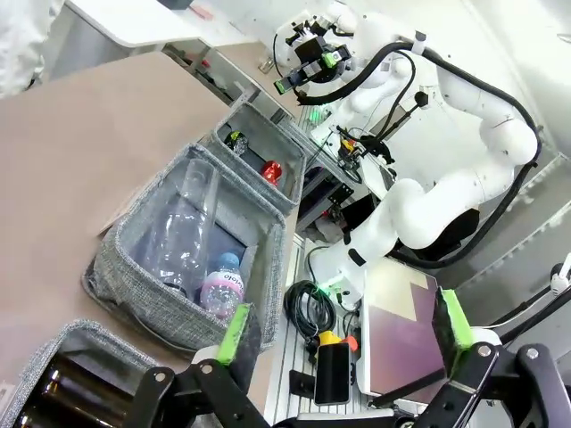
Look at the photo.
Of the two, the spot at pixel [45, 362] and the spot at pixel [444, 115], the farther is the spot at pixel [444, 115].
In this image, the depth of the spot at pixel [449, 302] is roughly 0.121 meters.
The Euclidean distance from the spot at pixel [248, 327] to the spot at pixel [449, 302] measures 0.084 meters.
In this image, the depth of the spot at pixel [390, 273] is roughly 1.126 meters.
